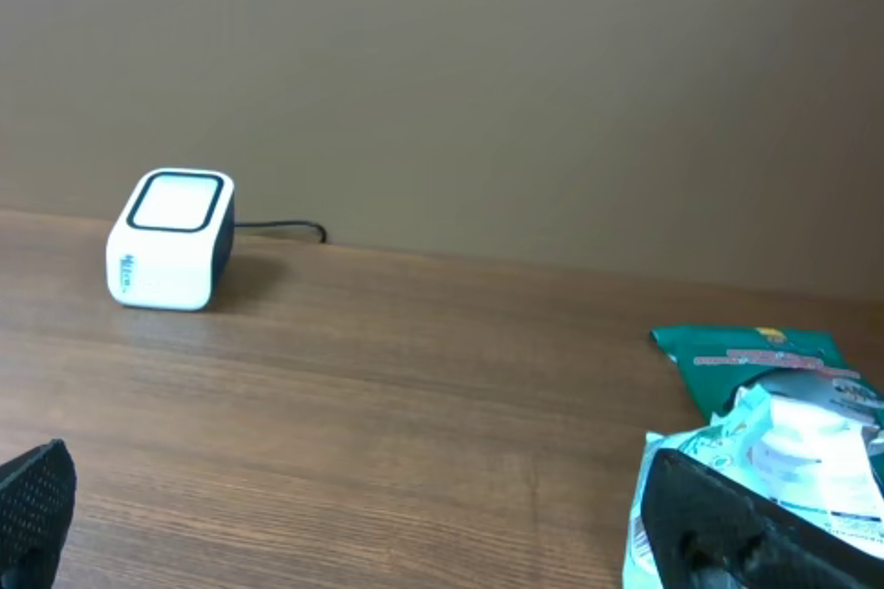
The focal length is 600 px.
Q: Determine the axial distance between the fingertips and the white barcode scanner. Reply in plain English.
A: Approximately 38 cm.
Q: how far left or right do the fingers have to go to be in line with the white barcode scanner
Reply in plain English.
A: That's 16 cm left.
